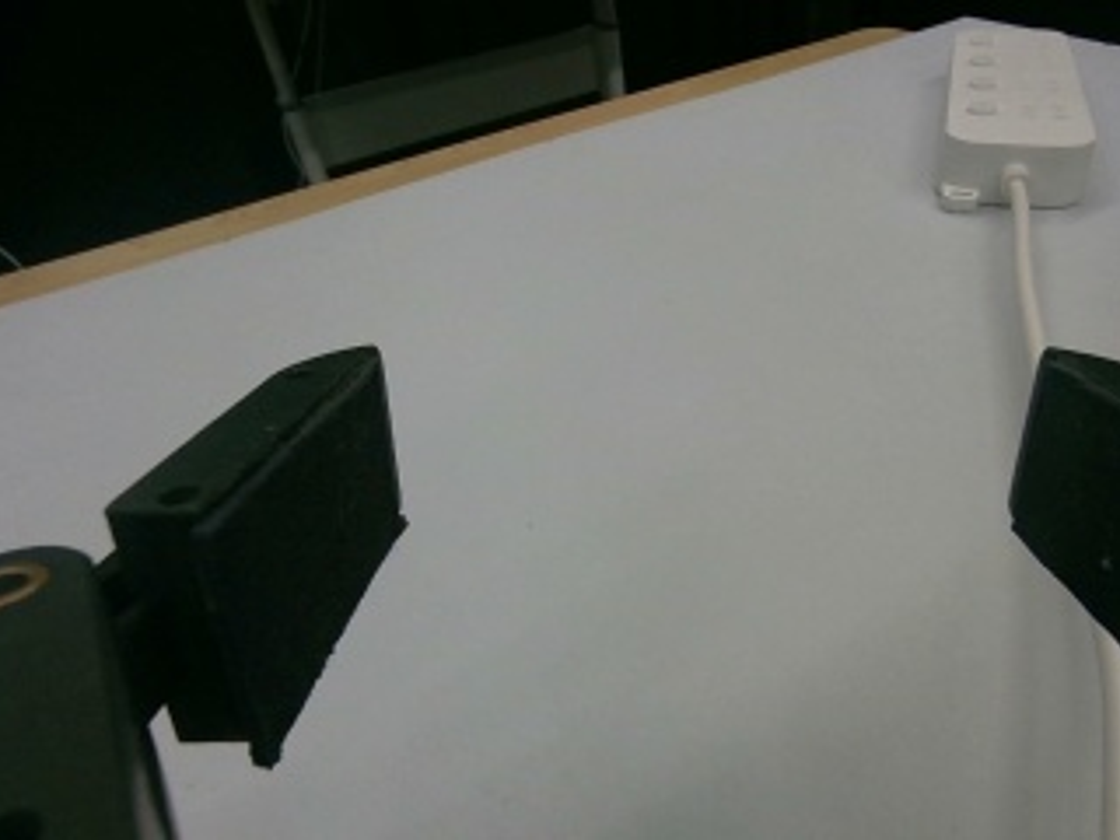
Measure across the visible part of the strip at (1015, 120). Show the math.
True size ≈ 6.9 cm
Edge pixels: (946, 120), (1093, 120)
Size in pixels = 1093 - 946 = 147 px
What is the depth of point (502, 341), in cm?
32.0
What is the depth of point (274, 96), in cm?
163.7
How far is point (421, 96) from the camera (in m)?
1.725
